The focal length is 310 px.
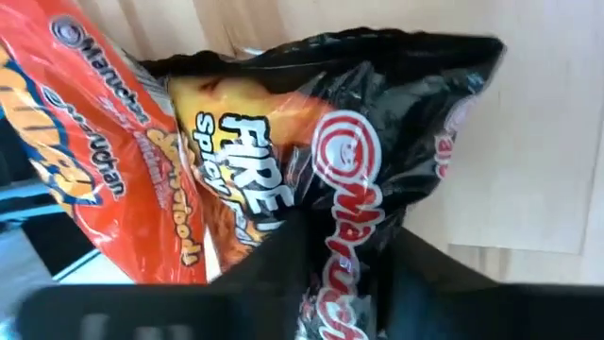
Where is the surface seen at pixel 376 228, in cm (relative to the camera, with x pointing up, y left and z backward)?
(-1.5, -1.8, -8.1)

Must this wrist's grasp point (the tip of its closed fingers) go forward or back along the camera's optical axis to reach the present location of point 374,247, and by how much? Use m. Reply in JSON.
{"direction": "back", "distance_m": 0.026}

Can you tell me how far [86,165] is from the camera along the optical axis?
0.106 m

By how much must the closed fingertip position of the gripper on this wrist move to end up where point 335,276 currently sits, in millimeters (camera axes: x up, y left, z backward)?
(-11, 2, 21)

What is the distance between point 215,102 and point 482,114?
8.4 centimetres

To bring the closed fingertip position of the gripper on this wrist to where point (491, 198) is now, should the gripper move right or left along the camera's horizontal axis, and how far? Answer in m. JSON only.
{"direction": "right", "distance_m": 0.055}

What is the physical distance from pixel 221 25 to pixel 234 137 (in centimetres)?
5.6

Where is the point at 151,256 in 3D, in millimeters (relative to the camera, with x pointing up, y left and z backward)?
(-32, 60, -117)

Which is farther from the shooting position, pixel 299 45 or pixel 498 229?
pixel 498 229

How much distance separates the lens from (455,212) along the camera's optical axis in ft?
0.380

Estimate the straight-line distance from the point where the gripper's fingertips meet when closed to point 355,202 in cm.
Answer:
3.2

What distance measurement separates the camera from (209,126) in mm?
95

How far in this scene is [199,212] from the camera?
11.8cm

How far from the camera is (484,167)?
0.342 feet

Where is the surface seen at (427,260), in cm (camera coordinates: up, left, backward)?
(-2.0, -2.7, -6.9)

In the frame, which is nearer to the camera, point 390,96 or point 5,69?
point 390,96

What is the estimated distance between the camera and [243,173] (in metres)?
0.094

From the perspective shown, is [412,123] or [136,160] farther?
[136,160]

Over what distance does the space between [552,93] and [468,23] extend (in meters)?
0.032

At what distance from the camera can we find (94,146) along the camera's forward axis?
10.4 centimetres

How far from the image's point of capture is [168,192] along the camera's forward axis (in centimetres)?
11.4

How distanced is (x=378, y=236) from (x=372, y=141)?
0.087 ft

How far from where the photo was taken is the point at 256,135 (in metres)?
0.087

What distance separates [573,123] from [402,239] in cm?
6.2
